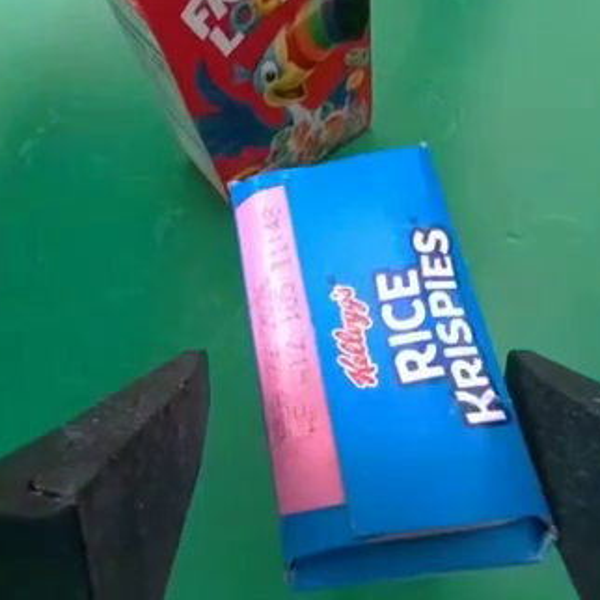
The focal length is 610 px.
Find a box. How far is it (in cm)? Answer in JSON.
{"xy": [412, 500], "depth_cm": 8.5}
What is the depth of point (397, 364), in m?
0.093
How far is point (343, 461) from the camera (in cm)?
8.8
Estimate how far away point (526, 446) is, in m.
0.097
